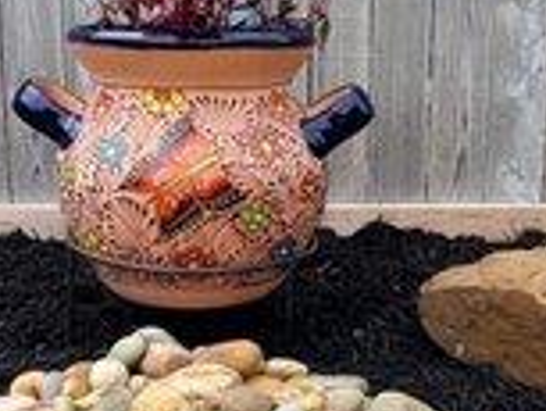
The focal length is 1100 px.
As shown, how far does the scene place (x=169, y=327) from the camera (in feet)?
7.03

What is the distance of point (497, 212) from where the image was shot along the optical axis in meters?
2.97

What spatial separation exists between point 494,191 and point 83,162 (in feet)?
4.73

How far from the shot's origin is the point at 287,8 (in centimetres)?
203

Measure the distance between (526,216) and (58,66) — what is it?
4.30 ft

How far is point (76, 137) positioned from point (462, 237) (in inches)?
47.7

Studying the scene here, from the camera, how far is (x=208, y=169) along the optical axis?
6.07 ft

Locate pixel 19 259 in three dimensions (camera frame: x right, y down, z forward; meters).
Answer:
(-0.59, 0.12, 2.55)

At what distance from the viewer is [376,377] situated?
198 centimetres

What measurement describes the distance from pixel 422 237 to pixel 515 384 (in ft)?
2.79

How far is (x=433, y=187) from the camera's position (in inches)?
118

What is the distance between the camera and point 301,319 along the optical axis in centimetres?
222

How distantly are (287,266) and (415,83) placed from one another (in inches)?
43.0

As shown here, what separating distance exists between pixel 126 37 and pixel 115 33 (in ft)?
0.11

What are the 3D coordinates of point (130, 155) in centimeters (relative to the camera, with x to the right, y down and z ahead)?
(-24, -8, 186)

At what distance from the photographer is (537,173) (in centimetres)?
301

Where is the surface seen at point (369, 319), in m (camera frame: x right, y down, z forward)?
(0.20, 0.23, 2.24)

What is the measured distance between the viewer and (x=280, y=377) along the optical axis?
1.86 metres
